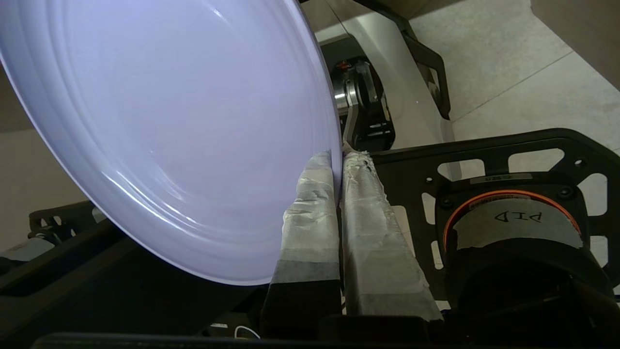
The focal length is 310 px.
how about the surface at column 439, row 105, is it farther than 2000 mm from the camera no
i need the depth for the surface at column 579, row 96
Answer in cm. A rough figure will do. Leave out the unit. 86
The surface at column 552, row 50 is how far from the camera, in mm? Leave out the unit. 818
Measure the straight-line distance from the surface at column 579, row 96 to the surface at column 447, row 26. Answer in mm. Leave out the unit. 415
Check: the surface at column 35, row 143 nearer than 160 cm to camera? yes
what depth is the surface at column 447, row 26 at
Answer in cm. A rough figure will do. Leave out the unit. 85
